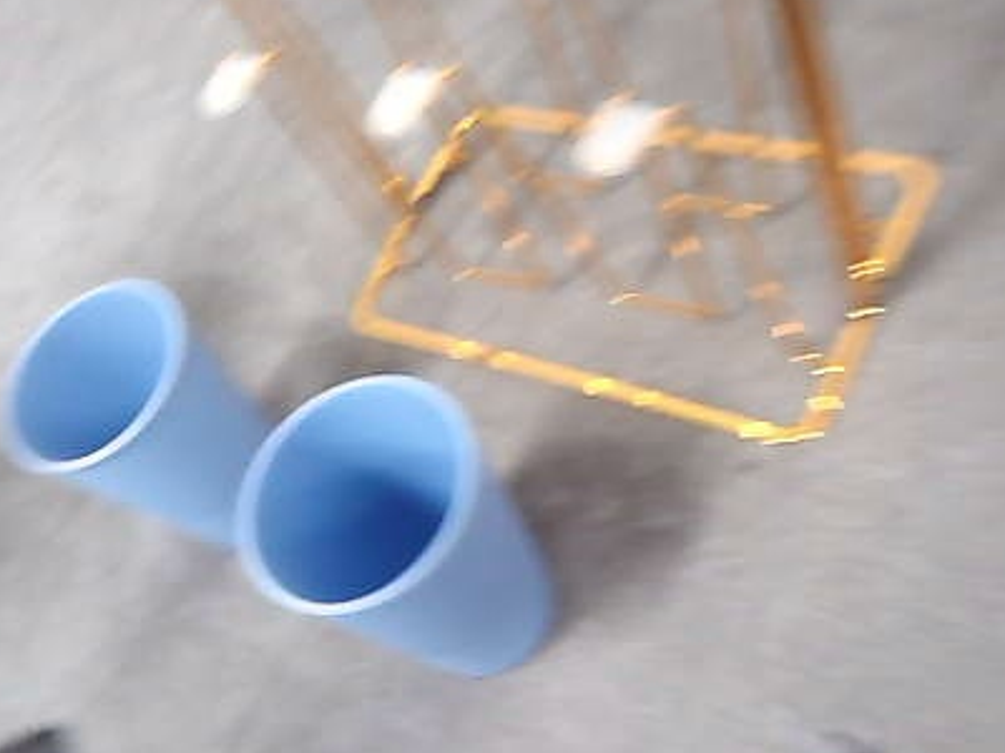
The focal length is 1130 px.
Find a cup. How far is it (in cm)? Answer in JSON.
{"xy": [378, 523], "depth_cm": 41.9}
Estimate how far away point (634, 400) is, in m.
0.447
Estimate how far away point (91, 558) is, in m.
0.534
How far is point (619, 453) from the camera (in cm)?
44.2
